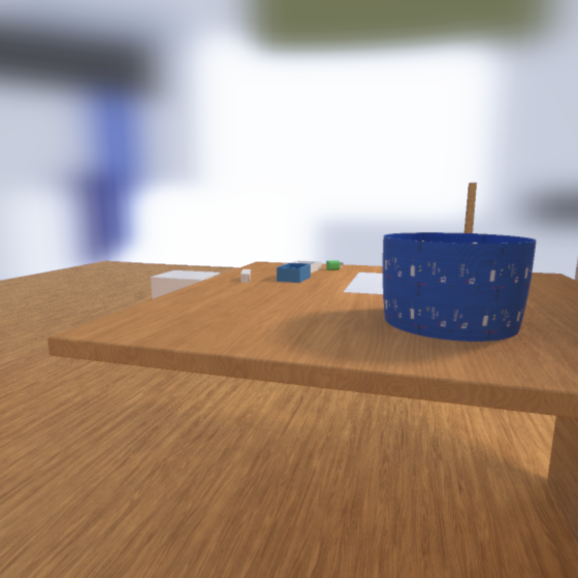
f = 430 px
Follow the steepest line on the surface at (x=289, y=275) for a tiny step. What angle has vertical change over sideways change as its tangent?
90 deg
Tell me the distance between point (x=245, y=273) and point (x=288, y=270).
11.2 cm
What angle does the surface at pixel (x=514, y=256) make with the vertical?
1 deg
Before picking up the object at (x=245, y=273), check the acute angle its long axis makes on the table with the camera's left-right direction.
87 deg
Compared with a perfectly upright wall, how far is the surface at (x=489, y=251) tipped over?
0 deg
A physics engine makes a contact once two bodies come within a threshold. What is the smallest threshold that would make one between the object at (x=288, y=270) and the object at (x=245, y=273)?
7.0 cm
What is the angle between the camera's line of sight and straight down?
79 deg
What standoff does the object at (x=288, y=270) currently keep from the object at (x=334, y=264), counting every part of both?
12.7 cm
